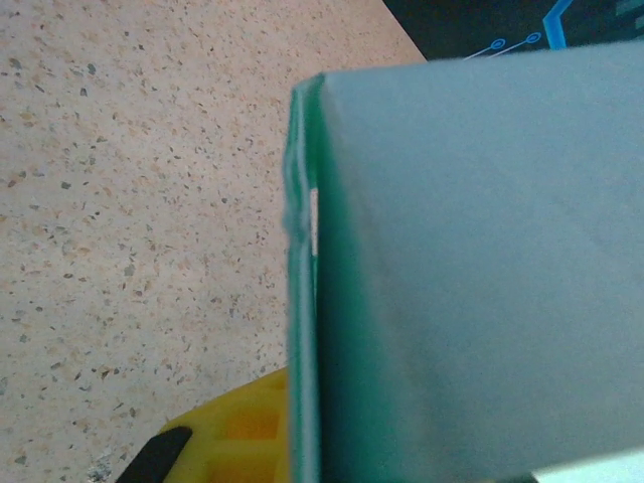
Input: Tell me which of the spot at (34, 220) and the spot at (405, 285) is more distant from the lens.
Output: The spot at (34, 220).
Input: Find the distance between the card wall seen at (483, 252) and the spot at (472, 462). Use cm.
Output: Approximately 3.1 cm.
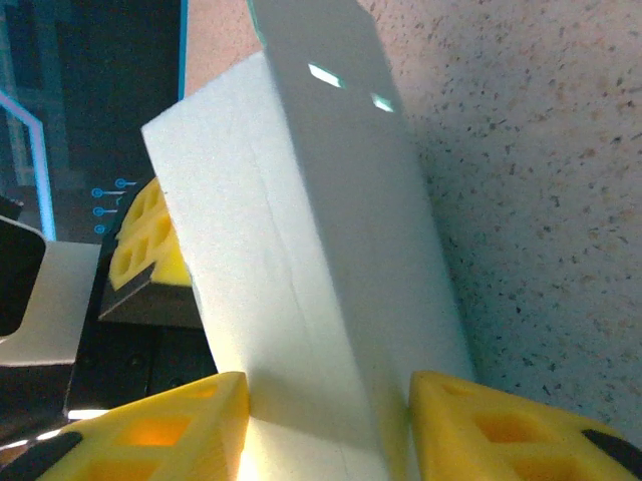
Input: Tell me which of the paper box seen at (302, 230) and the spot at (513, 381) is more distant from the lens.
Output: The spot at (513, 381).
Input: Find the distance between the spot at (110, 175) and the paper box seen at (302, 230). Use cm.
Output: Approximately 73.7 cm.
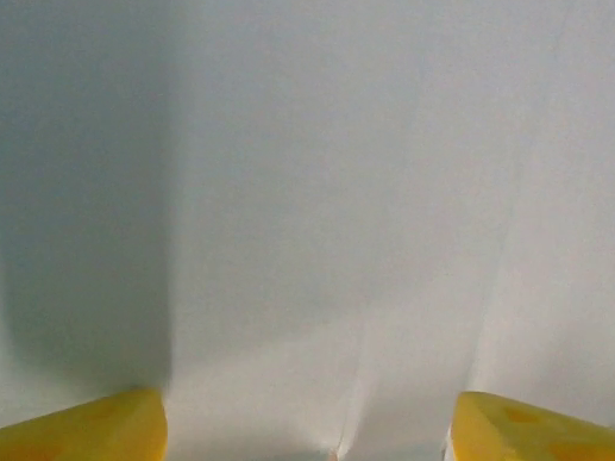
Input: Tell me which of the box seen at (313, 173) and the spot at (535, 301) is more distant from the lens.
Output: The spot at (535, 301).
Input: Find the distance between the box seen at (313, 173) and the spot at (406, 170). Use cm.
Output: Approximately 2.6 cm.
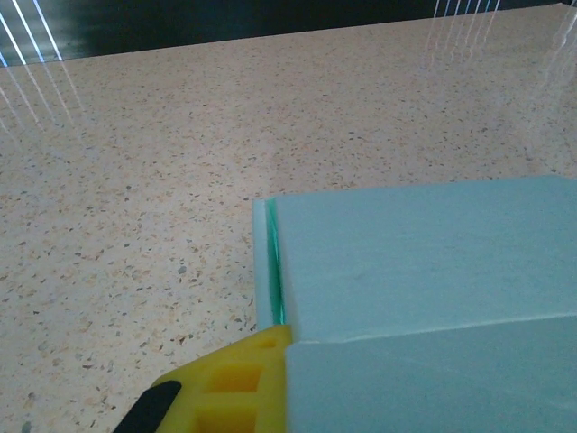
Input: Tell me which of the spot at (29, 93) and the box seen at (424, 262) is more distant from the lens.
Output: The spot at (29, 93).
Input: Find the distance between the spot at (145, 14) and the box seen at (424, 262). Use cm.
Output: Approximately 43.5 cm.
